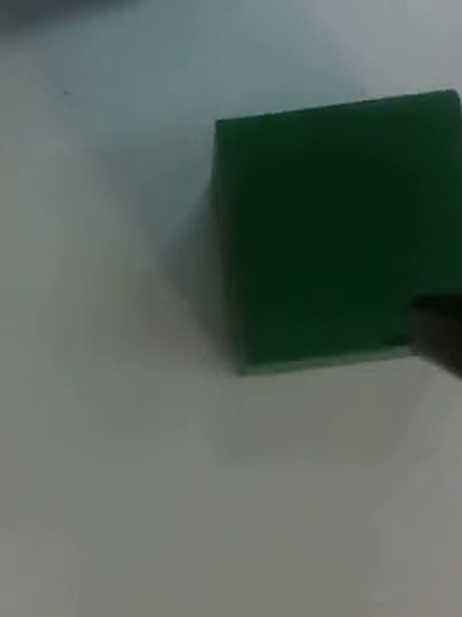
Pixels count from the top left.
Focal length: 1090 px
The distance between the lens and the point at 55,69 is 27.0 cm.
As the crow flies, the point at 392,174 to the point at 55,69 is 9.8 cm.
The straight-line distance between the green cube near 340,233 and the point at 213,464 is 7.3 cm.
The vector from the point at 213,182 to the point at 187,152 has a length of 1.0 cm.
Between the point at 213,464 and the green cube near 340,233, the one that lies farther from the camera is the point at 213,464.
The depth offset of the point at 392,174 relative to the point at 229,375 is -4.6 cm.
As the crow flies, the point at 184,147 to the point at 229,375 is 5.7 cm.
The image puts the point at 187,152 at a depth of 26.8 cm.
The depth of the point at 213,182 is 26.7 cm.
